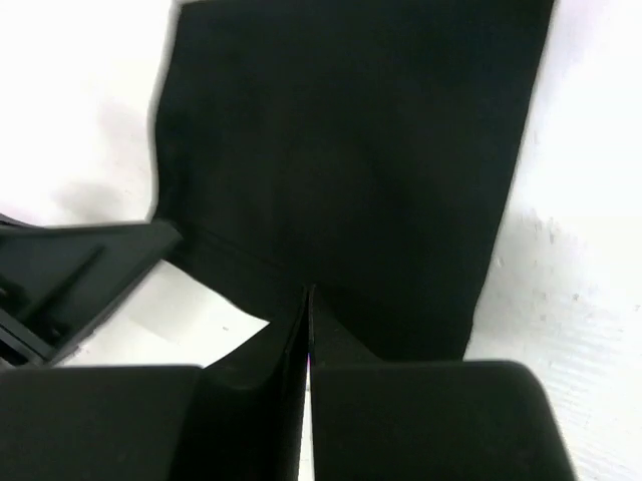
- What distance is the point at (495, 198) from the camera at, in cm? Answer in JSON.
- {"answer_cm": 16.8}
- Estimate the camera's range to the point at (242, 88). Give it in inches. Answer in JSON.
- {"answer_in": 9.1}
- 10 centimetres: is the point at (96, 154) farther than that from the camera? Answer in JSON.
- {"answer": true}
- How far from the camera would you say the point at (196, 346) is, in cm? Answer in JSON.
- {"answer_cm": 27.7}
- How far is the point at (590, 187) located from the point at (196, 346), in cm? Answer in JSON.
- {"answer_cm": 24.9}
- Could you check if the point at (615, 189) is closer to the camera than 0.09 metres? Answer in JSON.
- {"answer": false}
